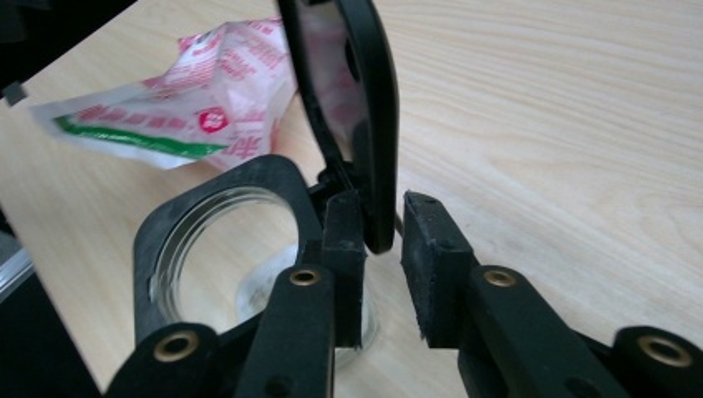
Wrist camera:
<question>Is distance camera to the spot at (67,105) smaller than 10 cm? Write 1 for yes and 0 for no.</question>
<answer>0</answer>
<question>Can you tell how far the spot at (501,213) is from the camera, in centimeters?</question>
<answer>19.9 cm</answer>
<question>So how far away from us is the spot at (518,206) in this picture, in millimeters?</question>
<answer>199 mm</answer>
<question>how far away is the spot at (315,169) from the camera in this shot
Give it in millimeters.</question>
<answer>246 mm</answer>
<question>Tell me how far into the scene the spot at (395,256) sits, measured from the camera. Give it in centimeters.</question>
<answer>20.0 cm</answer>
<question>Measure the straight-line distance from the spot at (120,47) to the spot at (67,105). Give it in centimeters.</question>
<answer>26.2 cm</answer>
